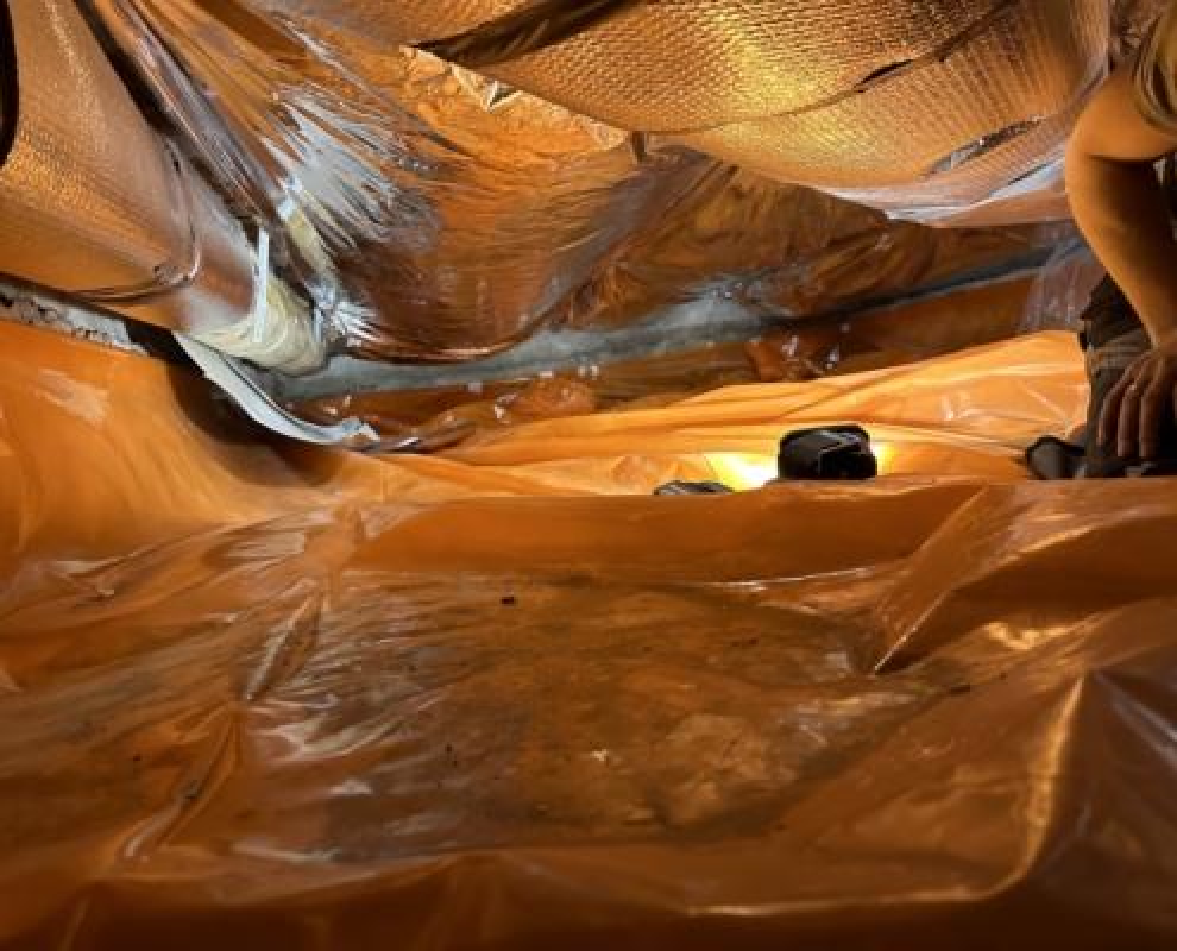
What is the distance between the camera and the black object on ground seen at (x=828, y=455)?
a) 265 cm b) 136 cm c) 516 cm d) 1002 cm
a
